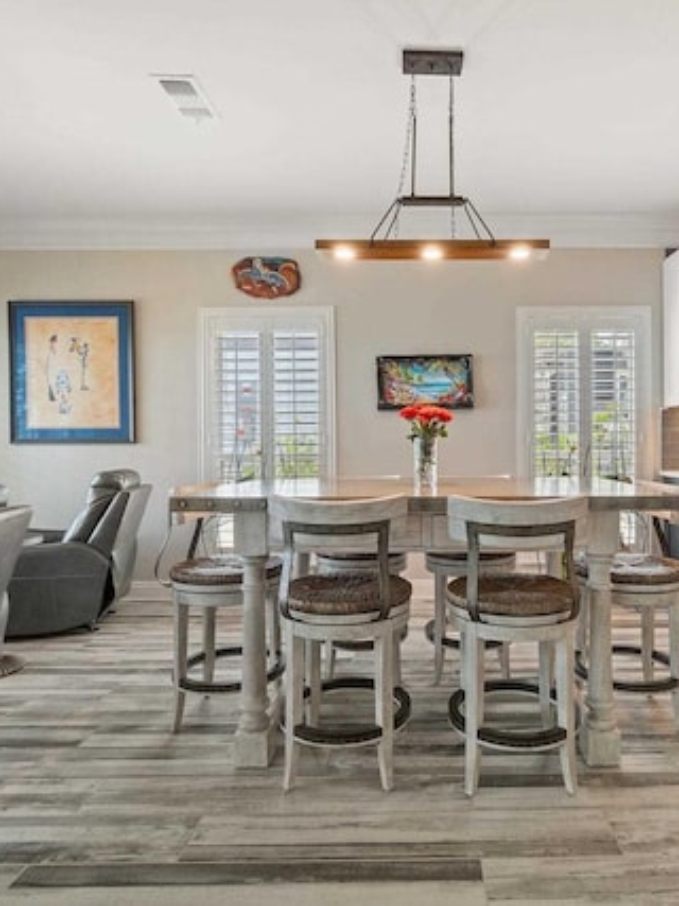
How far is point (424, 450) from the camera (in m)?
2.988
